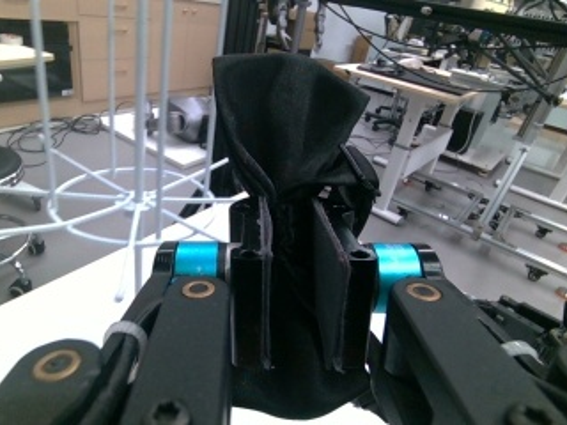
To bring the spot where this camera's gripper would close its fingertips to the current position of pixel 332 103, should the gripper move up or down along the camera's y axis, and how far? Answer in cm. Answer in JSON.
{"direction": "up", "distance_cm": 3.4}

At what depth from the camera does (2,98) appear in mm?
2094

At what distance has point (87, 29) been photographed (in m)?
2.335

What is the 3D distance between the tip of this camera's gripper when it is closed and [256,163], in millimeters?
29

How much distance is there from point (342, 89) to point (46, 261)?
1.536 metres

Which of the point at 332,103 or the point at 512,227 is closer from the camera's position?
the point at 332,103

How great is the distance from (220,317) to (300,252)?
0.038m

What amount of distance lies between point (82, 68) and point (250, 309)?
2.842 meters

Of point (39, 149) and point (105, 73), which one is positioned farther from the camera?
point (105, 73)

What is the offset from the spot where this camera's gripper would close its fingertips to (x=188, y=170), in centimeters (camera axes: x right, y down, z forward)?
(-54.2, -24.4, 204.3)

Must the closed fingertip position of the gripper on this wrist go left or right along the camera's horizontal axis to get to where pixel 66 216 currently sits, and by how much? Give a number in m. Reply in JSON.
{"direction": "left", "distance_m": 0.937}

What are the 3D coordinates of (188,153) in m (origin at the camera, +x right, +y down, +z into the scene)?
(-0.588, -0.366, 2.335)

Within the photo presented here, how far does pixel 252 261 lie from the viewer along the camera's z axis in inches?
3.18

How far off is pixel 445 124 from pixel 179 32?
2.123 metres

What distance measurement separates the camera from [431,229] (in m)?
2.141

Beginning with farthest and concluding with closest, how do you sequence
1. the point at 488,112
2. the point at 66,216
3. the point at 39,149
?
the point at 488,112 > the point at 39,149 > the point at 66,216

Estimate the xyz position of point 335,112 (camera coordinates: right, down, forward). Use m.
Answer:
(0.013, -0.025, 0.096)

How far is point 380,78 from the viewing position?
5.969 feet

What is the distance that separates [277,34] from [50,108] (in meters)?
2.010

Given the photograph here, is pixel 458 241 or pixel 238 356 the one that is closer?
pixel 238 356

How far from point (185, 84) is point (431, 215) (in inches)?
89.95

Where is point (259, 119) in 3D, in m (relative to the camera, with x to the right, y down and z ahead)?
(-0.006, -0.023, 0.095)

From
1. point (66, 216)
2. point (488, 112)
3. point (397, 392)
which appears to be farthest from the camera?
point (488, 112)

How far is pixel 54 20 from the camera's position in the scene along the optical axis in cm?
216.0

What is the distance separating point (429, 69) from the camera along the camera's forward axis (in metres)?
2.093

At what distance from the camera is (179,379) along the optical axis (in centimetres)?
4.9

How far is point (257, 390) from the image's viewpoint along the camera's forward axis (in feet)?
0.277
